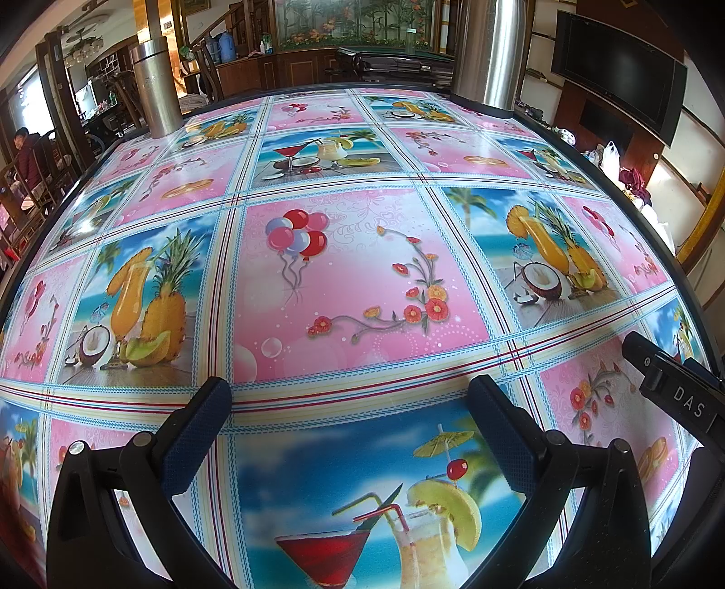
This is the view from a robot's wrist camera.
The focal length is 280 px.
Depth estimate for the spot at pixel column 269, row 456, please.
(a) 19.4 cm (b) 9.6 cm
b
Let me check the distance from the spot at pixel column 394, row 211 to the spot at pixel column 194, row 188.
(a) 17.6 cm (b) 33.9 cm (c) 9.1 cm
a
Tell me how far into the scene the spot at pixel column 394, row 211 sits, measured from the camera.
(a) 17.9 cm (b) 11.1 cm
a
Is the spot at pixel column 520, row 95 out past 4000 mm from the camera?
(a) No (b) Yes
a
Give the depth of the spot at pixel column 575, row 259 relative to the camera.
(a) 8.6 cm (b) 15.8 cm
b
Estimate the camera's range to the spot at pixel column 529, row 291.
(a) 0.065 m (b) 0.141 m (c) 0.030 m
b
